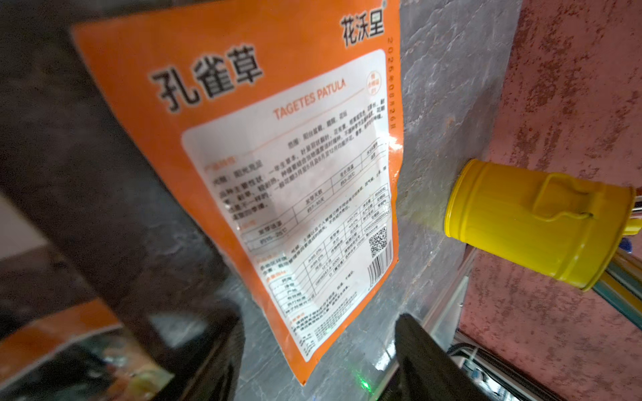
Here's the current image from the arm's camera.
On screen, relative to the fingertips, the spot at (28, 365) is lower.
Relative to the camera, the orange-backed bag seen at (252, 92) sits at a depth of 70 millimetres.
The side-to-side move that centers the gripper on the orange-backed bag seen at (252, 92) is 20 millimetres left.
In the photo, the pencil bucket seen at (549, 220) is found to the right of the gripper.
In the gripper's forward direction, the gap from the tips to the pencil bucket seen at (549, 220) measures 95 millimetres.
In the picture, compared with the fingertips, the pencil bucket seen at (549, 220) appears higher.
